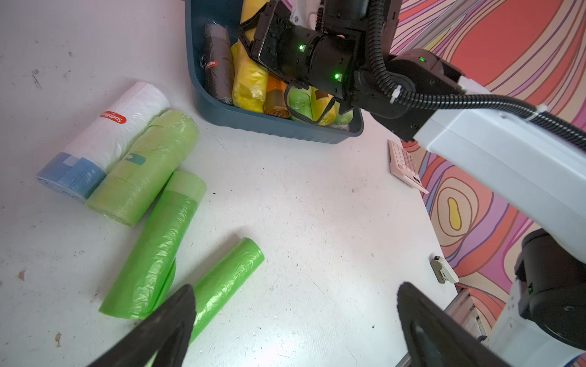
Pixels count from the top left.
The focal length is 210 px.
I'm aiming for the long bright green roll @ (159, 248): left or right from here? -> left
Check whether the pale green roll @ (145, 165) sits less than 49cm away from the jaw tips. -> yes
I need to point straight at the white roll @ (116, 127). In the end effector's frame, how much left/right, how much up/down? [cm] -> left by 19.7cm, then up by 3.4cm
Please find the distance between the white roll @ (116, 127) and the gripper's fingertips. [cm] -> 25.9cm
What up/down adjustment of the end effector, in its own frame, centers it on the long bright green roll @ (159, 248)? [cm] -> down by 6.8cm
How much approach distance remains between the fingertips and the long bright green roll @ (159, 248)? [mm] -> 99mm
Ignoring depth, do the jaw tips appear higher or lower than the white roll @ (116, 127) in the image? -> lower
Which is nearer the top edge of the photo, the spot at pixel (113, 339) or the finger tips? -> the finger tips
